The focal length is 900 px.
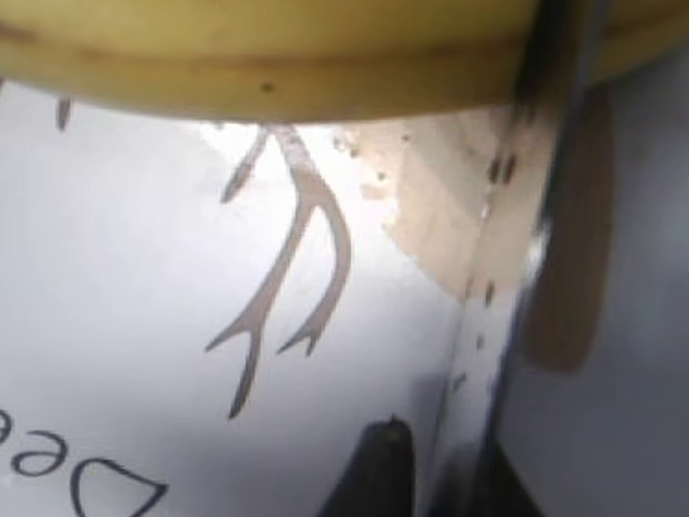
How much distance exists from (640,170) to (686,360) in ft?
0.10

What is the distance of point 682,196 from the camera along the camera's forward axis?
127 millimetres

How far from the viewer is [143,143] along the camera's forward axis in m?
0.14

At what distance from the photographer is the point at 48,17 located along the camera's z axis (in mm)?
103

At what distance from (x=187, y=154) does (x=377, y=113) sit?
3.8cm

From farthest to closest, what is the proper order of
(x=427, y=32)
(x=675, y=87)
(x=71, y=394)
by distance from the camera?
(x=71, y=394) → (x=675, y=87) → (x=427, y=32)

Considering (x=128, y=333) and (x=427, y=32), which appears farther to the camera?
(x=128, y=333)

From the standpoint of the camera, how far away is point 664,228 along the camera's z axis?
128mm

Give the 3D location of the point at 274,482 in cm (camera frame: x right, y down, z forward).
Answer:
(-1.1, 3.5, 14.4)

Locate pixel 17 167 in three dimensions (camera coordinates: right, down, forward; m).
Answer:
(-0.049, -0.014, 0.141)

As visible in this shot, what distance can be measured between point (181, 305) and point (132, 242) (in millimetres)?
12

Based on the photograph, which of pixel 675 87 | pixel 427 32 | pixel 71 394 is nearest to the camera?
pixel 427 32

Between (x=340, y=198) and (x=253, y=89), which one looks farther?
(x=340, y=198)

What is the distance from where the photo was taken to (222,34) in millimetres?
101

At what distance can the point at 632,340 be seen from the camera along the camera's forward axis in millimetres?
132

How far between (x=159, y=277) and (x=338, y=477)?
4.1 centimetres

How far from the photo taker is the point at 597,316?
132 millimetres

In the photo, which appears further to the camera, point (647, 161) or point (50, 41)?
point (647, 161)

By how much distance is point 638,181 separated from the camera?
0.418 feet

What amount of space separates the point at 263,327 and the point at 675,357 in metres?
0.06

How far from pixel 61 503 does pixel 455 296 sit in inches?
2.83

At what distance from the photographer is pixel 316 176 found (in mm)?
134

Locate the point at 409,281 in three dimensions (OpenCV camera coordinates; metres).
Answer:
(0.010, 0.003, 0.135)
